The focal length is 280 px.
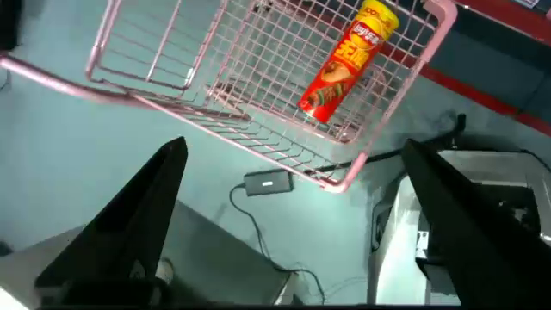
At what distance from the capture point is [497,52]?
873mm

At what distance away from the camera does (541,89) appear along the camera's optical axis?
87.3 cm

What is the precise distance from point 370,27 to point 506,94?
2.455 feet

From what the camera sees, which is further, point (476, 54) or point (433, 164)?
point (476, 54)

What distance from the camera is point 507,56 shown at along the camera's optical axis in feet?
2.858

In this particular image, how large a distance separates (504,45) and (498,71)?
8.0 centimetres

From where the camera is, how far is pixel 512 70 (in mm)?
875

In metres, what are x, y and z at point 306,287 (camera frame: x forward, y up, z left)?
(1.388, -0.656, -0.145)

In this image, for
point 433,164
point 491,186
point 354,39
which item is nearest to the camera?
point 433,164

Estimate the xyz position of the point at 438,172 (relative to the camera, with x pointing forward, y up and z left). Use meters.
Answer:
(0.105, -0.006, -0.061)

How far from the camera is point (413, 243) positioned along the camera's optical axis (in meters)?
0.899

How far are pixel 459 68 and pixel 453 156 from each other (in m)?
0.313

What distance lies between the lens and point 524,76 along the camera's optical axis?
87.2 cm

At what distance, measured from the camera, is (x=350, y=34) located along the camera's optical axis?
45.2cm

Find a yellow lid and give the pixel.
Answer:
[384,11]

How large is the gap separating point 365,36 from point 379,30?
0.074 ft

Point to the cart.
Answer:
[258, 142]

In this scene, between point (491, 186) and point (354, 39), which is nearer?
point (354, 39)

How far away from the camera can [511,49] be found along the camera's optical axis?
2.823 feet
